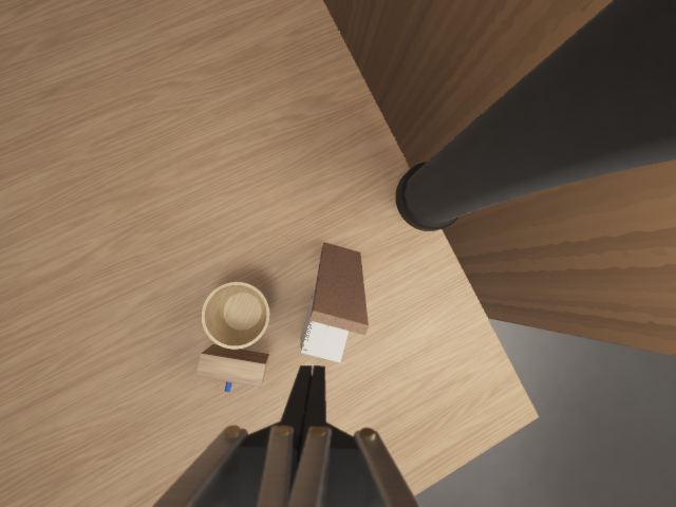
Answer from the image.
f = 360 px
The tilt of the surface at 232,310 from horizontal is 0°.
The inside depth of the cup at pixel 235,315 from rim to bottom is 5 centimeters.
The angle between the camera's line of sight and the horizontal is 82°.
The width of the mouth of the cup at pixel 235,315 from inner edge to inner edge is 7 centimeters.
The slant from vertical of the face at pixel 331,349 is 90°.
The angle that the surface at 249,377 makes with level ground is 0°.
